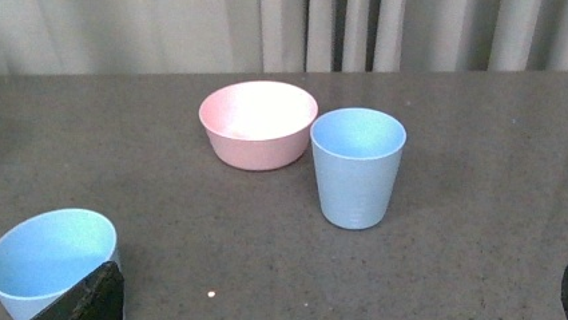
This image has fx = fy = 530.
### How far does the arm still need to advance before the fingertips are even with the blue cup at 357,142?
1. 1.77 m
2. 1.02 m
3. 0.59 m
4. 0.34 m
4. 0.34 m

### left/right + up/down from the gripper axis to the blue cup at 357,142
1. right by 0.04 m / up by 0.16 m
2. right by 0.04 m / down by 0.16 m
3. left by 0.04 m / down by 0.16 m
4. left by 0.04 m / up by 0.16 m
2. right by 0.04 m / down by 0.16 m

